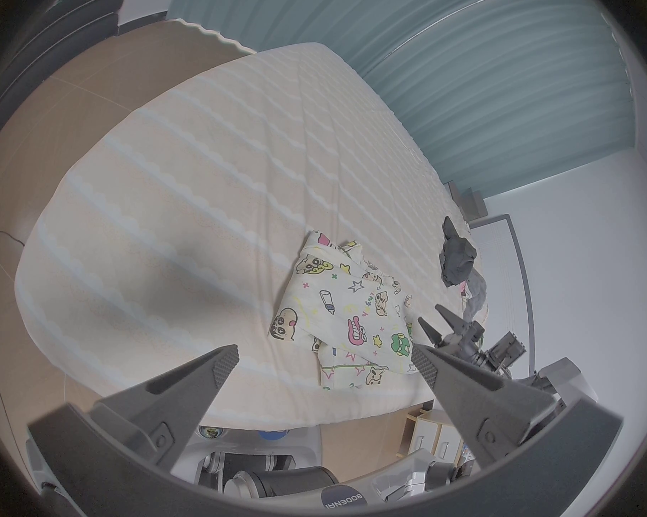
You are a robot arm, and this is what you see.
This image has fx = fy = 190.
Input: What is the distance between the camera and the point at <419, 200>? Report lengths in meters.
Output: approx. 0.756 m
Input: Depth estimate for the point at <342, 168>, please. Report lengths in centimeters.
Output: approx. 43.1 cm
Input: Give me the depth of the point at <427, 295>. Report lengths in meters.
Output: approx. 0.590 m
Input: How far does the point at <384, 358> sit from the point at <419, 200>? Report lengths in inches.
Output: approx. 28.1 in
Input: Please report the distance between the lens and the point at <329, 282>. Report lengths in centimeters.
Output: approx. 25.9 cm
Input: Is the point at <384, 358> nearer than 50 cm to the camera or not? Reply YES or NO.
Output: YES
